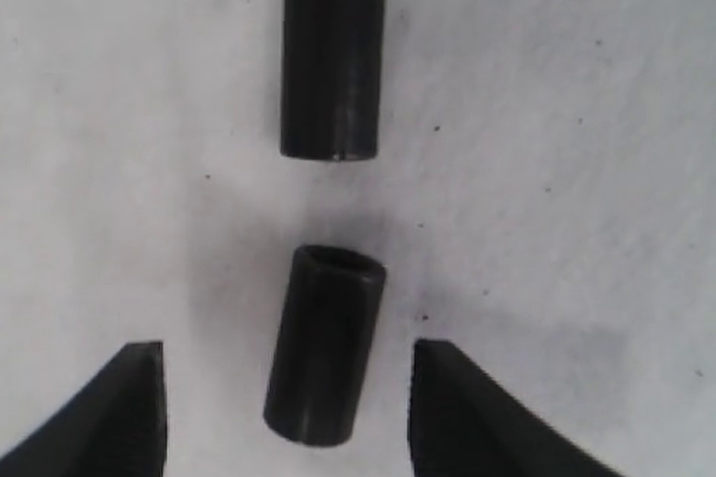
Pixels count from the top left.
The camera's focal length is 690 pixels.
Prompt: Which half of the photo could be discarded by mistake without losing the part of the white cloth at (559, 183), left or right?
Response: left

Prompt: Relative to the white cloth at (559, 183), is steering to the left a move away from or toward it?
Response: away from

